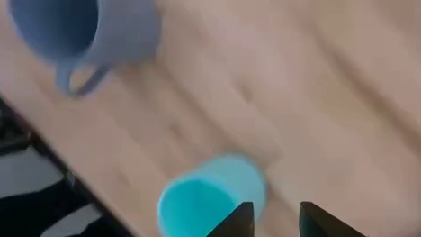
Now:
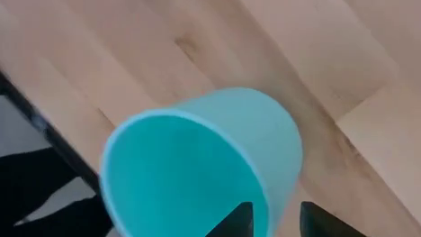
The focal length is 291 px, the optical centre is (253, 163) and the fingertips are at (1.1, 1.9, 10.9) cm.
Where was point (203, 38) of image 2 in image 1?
[182, 127]
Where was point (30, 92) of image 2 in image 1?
[67, 155]
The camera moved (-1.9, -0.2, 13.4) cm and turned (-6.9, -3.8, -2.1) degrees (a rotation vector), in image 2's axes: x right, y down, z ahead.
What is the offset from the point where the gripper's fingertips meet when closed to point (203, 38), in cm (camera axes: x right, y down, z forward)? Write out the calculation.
Same point in image 1: (182, 127)
Lens distortion: small
With the camera's turn undone = (182, 127) rotated by (6.9, 3.8, 2.1) degrees = (203, 89)
Shift in y = 89 - 38 = 51 px
Pixels from centre = 89 - 163 = -74 px
Depth = (focal length × move down - pixels from centre × move ahead) / shift = (291 × (-0.2) - (-74) × 13.4) / 51 = (-58.2 - (-991.6)) / 51 = 933.4 / 51 = 18.3 cm
Right of the camera = (x - centre x) × depth / focal length = (203 - 253) × 18.3 / 291 = -3.1 cm
Down from the camera = (y - centre y) × depth / focal length = (38 - 163) × 18.3 / 291 = -7.9 cm
From the fingertips = (right, down, depth) - fingertips = (-3.1, -7.9, 18.3) - (1.1, 1.9, 10.9) = (-4.2, -9.8, 7.4) cm
Between the fingers? no
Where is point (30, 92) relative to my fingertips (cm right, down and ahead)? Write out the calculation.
Same point in image 1: (67, 155)
Lens distortion: small
With the camera's turn undone = (67, 155) rotated by (6.9, 3.8, 2.1) degrees = (92, 114)
Shift in x = 92 - 30 = 62 px
Pixels from centre = 92 - 253 = -161 px
Depth = (focal length × move right - pixels from centre × move ahead) / shift = (291 × (-1.9) - (-161) × 13.4) / 62 = (-552.9 - (-2157.4)) / 62 = 1604.5 / 62 = 25.9 cm
Right of the camera ≈ -20.1 cm
Down from the camera ≈ -6.4 cm
From the fingertips = (right, down, depth) - fingertips = (-20.1, -6.4, 25.9) - (1.1, 1.9, 10.9) = (-21.2, -8.3, 15.0) cm
Between the fingers? no
